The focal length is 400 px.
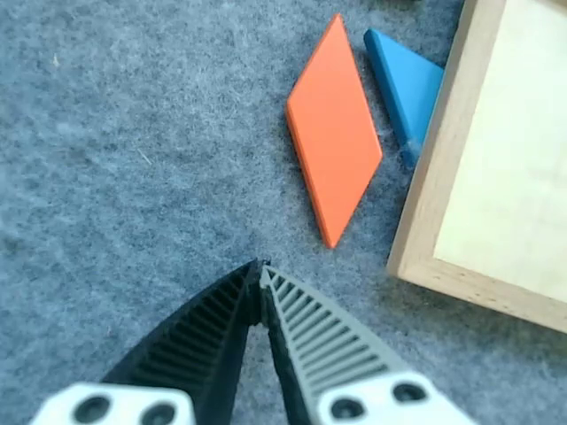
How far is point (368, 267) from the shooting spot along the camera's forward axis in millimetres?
135

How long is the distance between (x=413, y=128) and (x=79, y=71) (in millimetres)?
108

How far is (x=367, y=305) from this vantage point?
0.441ft

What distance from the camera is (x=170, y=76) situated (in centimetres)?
13.0

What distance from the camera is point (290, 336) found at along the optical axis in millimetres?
92

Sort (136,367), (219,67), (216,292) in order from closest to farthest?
1. (136,367)
2. (216,292)
3. (219,67)

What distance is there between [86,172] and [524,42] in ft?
0.504

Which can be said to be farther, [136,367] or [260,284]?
[260,284]

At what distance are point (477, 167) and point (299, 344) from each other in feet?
0.296

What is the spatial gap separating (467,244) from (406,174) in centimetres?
3.1

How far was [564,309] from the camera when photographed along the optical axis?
0.135 metres

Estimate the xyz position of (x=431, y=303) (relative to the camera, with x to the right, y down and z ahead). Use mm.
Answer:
(51, 30, 137)

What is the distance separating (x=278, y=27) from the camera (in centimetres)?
13.4

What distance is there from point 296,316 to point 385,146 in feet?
0.226

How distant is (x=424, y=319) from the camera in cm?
13.7

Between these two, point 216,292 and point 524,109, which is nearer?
point 216,292

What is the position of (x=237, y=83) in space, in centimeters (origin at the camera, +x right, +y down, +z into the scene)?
(-1.5, -4.3, 13.2)

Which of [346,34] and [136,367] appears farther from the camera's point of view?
[346,34]

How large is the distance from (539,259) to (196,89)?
0.127m

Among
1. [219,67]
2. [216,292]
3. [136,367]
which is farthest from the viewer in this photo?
[219,67]

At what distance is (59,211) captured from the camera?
0.125 meters

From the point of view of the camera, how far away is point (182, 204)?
12.9 cm

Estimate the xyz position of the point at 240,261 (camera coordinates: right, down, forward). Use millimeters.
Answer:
(-14, 15, 130)
